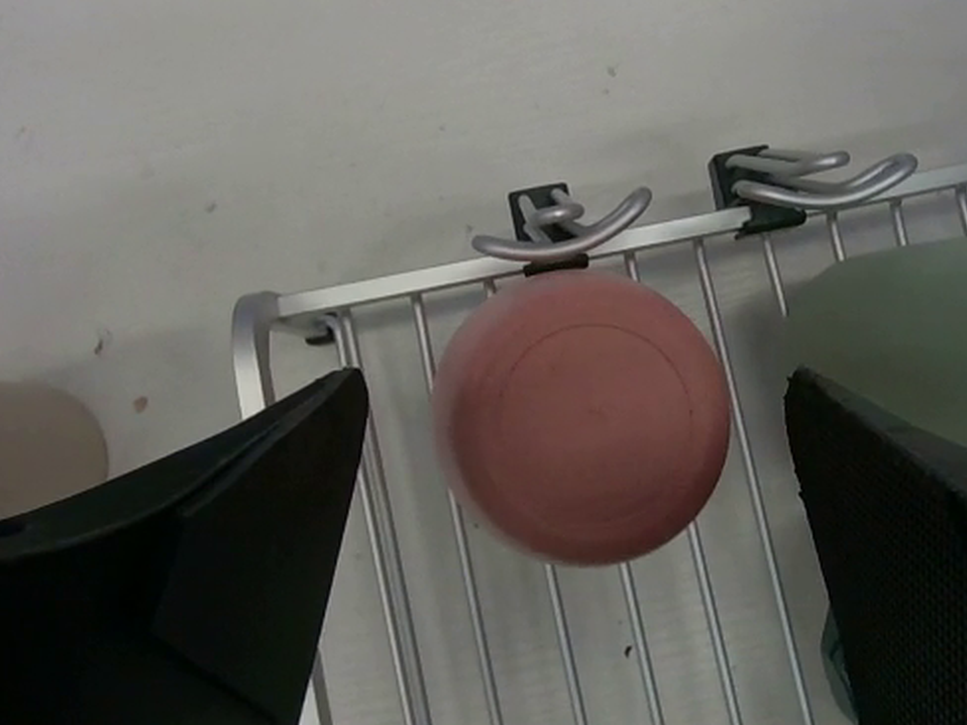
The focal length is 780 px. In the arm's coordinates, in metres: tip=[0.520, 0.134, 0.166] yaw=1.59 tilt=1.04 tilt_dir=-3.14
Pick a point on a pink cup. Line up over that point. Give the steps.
Pink cup: pixel (583, 422)
Going straight down, the gripper lands at: (571, 373)
Gap right in the picture ~ 0.002 m
Gap up in the picture ~ -0.010 m
Picture right, in the arm's axes = (cos(yaw), sin(yaw)) = (cos(1.59), sin(1.59)) = (-0.019, 1.000)
Picture up, in the arm's axes = (-sin(yaw), cos(yaw)) = (-1.000, -0.019)
Move = gap right * picture right + gap up * picture up = 0.002 * (-0.019, 1.000) + (-0.010) * (-1.000, -0.019) = (0.010, 0.002) m
New position = tip + move = (0.520, 0.134) + (0.010, 0.002) = (0.530, 0.136) m
Length of the move = sqrt(0.010**2 + 0.002**2) = 0.010 m
Lined up already (within 0.02 m)? 0.010 < 0.02, so yes
